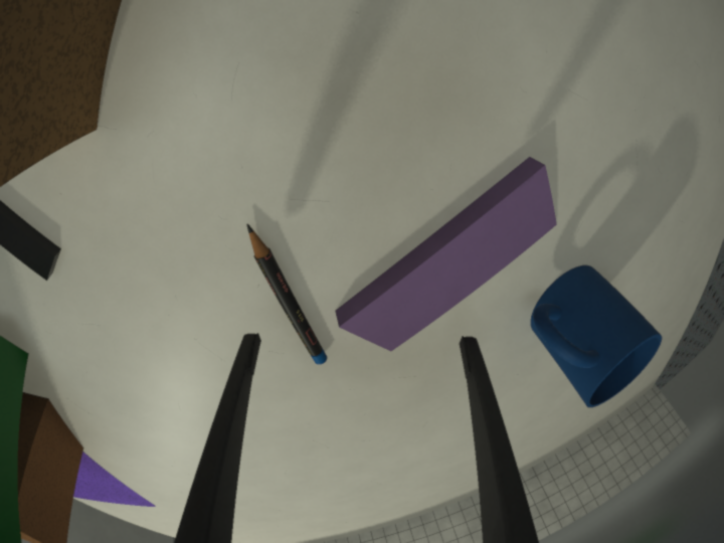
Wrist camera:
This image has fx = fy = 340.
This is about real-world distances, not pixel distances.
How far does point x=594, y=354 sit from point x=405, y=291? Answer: 5 inches
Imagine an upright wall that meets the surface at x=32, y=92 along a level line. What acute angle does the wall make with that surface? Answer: 0 deg
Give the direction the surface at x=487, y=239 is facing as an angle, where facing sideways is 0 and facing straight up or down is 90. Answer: 76 deg
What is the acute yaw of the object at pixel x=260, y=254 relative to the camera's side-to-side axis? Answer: 75 deg
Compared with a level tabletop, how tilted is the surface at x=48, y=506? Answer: 90 deg
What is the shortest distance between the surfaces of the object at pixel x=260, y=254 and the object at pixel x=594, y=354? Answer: 5 inches
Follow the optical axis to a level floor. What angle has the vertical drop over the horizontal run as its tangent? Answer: 53 deg
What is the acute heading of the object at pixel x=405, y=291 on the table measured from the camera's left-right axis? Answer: 39 deg
